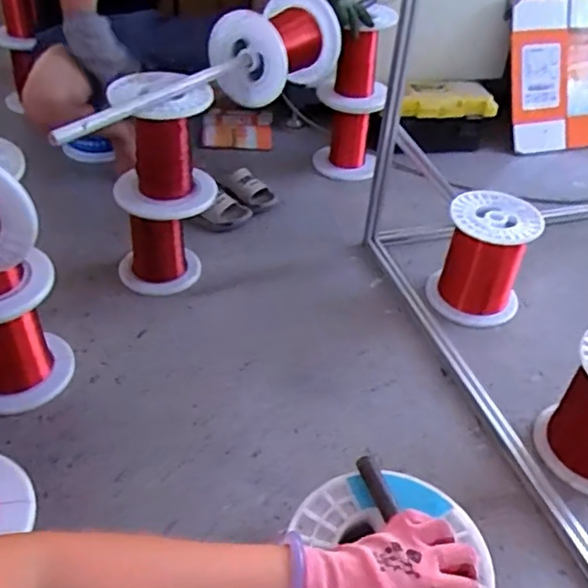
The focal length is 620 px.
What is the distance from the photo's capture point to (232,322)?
1.334 meters

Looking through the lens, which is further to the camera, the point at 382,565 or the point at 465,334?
the point at 465,334

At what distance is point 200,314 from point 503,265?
65.8cm

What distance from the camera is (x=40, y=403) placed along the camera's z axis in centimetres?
115.9

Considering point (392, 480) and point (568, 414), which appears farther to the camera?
point (568, 414)

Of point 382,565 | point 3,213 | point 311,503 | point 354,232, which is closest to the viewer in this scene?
point 382,565

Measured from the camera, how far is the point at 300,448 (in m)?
1.109

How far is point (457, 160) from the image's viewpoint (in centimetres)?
207.4

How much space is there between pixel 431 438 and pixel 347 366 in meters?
0.222

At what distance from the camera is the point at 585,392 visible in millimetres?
1044

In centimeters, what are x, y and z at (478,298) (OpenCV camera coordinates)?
(40.7, 1.0, 136.8)

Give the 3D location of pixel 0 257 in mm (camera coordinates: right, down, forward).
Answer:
(-427, -53, 903)

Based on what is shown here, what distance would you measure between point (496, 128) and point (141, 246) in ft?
4.103

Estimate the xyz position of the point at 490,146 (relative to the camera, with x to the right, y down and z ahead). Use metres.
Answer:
(0.644, -0.484, 2.035)

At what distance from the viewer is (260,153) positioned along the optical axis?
6.648 ft

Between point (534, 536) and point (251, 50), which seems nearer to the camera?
point (534, 536)

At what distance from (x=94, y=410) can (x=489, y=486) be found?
2.373 feet

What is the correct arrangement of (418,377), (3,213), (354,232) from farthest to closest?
(354,232)
(418,377)
(3,213)

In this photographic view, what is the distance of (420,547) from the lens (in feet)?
1.582

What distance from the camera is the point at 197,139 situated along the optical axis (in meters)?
2.064

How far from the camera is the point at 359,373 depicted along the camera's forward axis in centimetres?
124.2

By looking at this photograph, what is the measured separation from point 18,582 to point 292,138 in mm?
1837

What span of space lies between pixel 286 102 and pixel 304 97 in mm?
68
